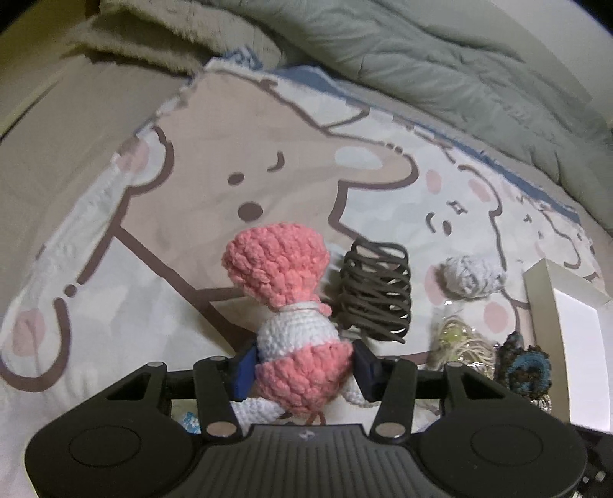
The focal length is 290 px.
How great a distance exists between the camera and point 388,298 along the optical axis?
22.0 cm

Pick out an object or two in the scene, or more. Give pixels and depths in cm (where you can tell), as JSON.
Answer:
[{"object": "grey yarn ball", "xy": [473, 278], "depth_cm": 26.0}, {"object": "cartoon blanket", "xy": [161, 184], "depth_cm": 25.5}, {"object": "white box", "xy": [567, 337]}, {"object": "grey-green quilt", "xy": [441, 61], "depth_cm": 48.7}, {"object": "crocheted doll", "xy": [291, 310], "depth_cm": 14.2}]

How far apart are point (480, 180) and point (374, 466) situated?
0.502m

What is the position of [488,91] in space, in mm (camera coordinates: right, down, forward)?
(470, -488, 505)

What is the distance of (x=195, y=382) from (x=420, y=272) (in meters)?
0.261

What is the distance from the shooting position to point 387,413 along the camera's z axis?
6.8 cm

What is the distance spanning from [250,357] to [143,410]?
6.6 centimetres

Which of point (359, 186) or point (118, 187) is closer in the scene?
point (118, 187)

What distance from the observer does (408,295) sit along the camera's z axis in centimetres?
22.5

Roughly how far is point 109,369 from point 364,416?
201mm

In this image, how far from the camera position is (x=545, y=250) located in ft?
1.293

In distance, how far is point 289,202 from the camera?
11.38 inches

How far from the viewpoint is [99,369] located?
0.165 metres

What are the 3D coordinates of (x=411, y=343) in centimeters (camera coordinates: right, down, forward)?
(9.7, 5.8, 24.7)

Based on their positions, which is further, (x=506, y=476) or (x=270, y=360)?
(x=270, y=360)

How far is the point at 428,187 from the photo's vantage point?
354 mm

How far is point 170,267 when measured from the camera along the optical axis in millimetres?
226
